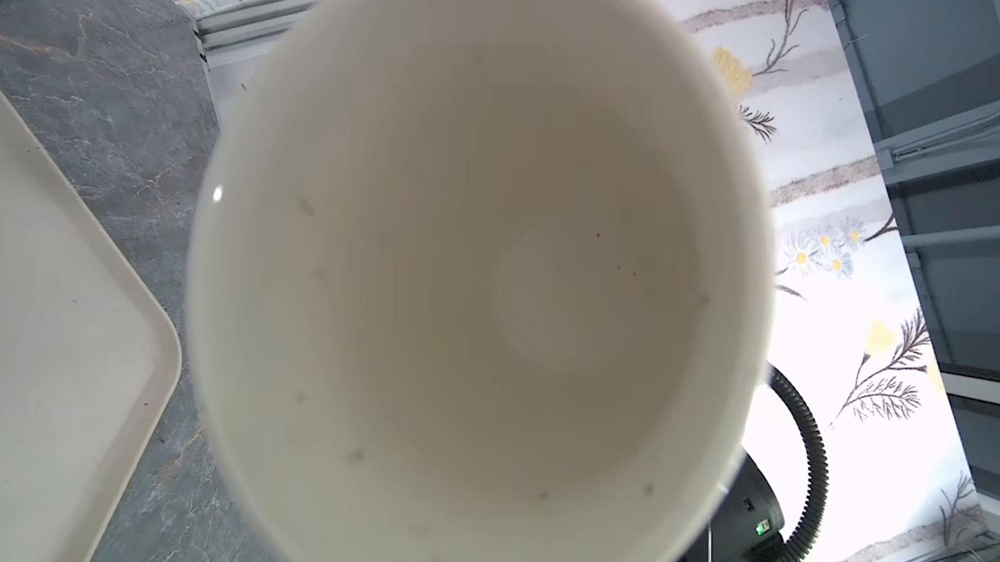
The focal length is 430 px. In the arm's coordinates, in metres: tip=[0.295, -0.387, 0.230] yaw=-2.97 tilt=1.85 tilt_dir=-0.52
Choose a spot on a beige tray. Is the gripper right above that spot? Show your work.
Beige tray: at (28, 351)
Spot straight below the gripper: below the image
Gap right in the image ≈ -0.144 m
Gap up in the image ≈ 0.109 m
Image right, in the arm's axes = (cos(yaw), sin(yaw)) = (cos(-2.97), sin(-2.97)) = (-0.985, -0.171)
Image up, in the arm's axes = (-sin(yaw), cos(yaw)) = (0.171, -0.985)
Move = gap right · image right + gap up · image up = -0.144 · (-0.985, -0.171) + 0.109 · (0.171, -0.985) = (0.160, -0.083) m
New position = tip + move = (0.295, -0.387) + (0.160, -0.083) = (0.455, -0.470) m
Distance to move = √(0.160² + (-0.083)²) = 0.180 m
Lined up (within 0.02 m)? 0.180 ≥ 0.02, so no
